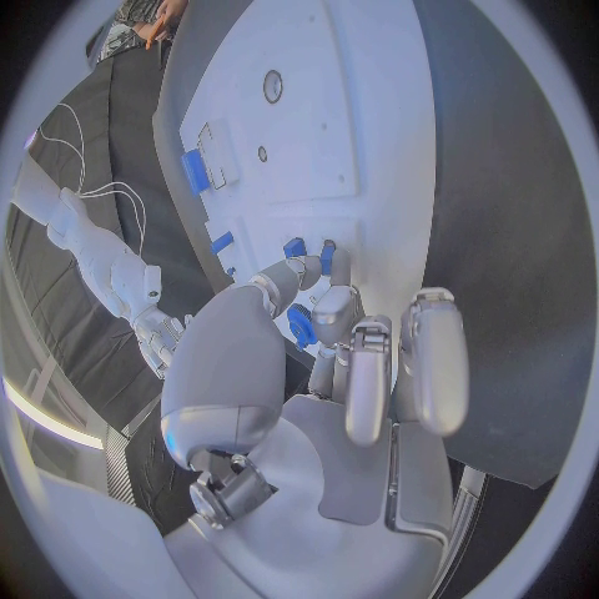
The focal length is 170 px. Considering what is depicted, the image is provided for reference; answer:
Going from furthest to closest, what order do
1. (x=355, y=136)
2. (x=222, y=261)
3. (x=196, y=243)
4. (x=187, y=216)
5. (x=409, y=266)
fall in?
(x=196, y=243)
(x=187, y=216)
(x=222, y=261)
(x=409, y=266)
(x=355, y=136)

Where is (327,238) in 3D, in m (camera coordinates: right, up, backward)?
(0.021, 0.043, -0.140)

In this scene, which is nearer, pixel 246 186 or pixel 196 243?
pixel 246 186

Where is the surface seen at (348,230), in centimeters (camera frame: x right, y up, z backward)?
(3.5, 4.4, -12.3)

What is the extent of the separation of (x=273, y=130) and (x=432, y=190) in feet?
0.41

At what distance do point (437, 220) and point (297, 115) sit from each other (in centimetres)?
11.0

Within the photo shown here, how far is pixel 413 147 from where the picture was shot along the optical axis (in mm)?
66

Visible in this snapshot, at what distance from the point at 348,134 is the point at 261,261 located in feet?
0.60

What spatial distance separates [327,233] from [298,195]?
0.04 meters

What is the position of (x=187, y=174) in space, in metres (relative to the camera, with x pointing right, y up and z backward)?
(-0.190, 0.169, -0.213)

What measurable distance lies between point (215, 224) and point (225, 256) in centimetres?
5.7

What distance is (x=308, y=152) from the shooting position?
10.7 centimetres

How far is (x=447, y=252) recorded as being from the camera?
0.265 ft

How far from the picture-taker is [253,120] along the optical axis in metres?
0.12

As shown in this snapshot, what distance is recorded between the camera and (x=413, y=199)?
81mm

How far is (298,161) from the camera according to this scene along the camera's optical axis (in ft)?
0.38

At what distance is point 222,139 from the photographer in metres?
0.15

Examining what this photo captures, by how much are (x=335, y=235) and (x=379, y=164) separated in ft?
0.19

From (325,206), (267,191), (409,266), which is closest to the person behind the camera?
(409,266)

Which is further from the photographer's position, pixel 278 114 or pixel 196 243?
pixel 196 243

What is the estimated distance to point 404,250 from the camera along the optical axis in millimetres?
100

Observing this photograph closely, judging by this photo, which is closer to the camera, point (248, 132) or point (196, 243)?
point (248, 132)

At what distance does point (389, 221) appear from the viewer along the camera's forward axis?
0.322 feet
